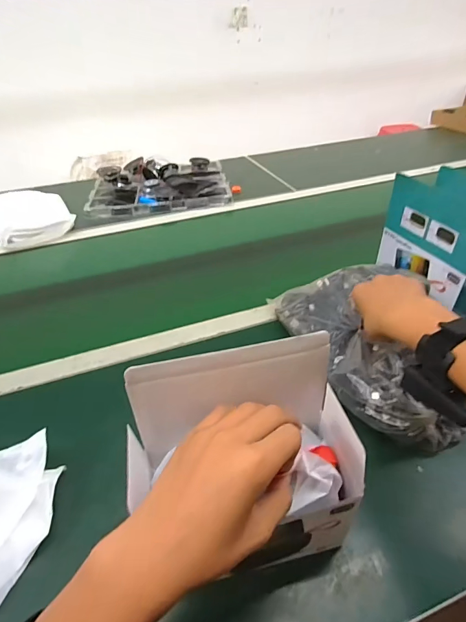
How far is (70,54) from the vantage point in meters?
1.972

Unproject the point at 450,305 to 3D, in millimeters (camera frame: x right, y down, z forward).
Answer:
(328, -8, 553)

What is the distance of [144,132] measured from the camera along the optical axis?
2.552 m

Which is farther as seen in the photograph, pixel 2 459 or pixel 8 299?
pixel 8 299

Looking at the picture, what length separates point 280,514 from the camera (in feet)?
0.858

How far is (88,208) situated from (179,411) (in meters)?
0.844

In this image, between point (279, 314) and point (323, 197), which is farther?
point (323, 197)

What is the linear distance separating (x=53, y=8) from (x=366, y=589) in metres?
2.456

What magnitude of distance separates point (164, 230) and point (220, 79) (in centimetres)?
206.3

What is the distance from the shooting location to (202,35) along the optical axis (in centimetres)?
226.4

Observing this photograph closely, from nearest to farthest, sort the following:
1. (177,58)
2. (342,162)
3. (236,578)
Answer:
(236,578) → (342,162) → (177,58)

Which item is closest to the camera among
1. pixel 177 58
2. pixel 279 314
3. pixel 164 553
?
pixel 164 553

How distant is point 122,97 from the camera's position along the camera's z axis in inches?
91.36

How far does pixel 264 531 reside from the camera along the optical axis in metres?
0.246

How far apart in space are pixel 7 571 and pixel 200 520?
0.261 meters

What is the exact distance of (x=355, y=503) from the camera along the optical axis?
0.973ft

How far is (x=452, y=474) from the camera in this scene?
422mm

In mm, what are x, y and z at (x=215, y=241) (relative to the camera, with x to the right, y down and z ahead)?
(-49, -197, 1045)

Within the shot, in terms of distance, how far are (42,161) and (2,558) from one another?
2342 millimetres

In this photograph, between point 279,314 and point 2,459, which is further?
point 279,314

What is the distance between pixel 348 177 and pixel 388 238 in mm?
930

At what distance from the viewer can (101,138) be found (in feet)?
7.853

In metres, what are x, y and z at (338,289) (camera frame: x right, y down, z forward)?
(0.164, -0.033, 0.568)
